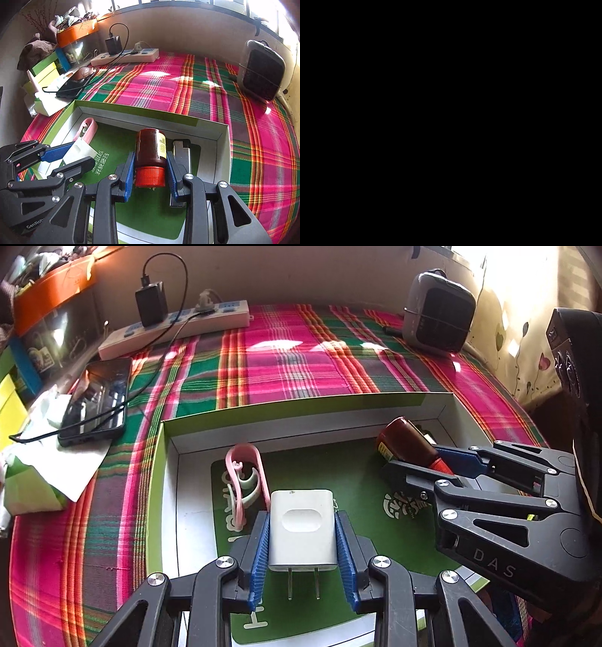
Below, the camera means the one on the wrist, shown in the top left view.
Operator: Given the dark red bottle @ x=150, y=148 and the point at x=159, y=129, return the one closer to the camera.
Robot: The dark red bottle @ x=150, y=148.
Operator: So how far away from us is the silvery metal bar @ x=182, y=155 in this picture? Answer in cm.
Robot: 12.0 cm.
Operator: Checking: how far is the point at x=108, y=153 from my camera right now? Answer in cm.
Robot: 14.3 cm.
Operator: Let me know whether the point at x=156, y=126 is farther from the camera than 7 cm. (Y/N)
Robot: Y.
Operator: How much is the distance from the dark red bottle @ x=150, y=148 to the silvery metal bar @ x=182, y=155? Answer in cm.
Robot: 4.0 cm.
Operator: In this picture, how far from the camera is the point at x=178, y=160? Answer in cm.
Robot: 11.8 cm.
